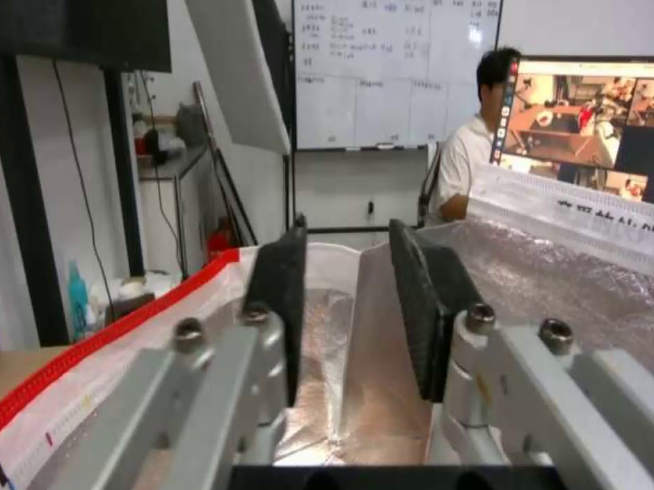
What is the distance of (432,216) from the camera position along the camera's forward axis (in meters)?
1.902

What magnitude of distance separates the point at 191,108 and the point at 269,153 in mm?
641

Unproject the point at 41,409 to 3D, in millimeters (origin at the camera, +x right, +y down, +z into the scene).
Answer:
(-126, 54, 147)

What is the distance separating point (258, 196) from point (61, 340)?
2126mm

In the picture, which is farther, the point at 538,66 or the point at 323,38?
the point at 323,38

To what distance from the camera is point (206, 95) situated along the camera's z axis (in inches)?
102.08

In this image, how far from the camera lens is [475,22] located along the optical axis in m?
2.593

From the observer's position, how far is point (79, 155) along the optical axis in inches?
40.39

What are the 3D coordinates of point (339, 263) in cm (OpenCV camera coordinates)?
(1.0, 1.1, 28.0)

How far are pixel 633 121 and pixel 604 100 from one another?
0.080 m

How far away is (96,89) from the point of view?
113.4cm

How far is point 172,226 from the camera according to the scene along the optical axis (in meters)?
1.728

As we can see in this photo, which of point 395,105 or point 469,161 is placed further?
point 395,105

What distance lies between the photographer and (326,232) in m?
2.973

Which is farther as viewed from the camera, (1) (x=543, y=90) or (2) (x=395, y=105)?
(2) (x=395, y=105)

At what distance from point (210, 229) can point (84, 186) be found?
5.417 ft

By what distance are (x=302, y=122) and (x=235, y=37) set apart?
1202 millimetres

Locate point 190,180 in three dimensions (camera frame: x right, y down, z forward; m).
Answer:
(-0.809, -0.287, 1.991)

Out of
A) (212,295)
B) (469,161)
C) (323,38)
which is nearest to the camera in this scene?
(212,295)

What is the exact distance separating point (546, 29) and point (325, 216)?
209.2cm

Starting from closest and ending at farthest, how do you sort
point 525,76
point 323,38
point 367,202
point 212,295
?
1. point 212,295
2. point 525,76
3. point 323,38
4. point 367,202

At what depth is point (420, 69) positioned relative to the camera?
8.628 ft

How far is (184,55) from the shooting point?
2485 millimetres
